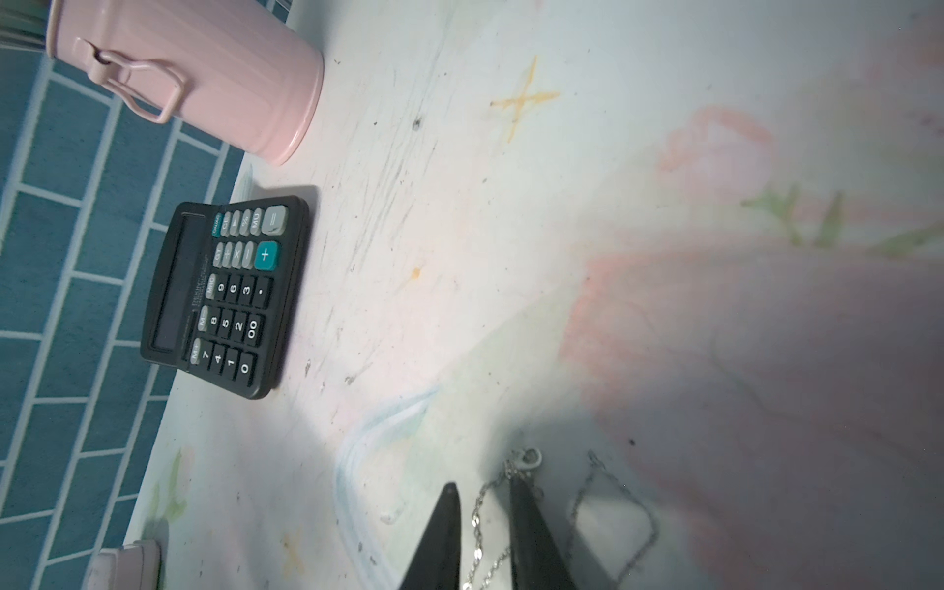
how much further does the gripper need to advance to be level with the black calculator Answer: around 15.1cm
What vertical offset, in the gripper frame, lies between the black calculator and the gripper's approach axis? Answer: 0.4cm up
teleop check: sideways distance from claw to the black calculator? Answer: 17.5cm left
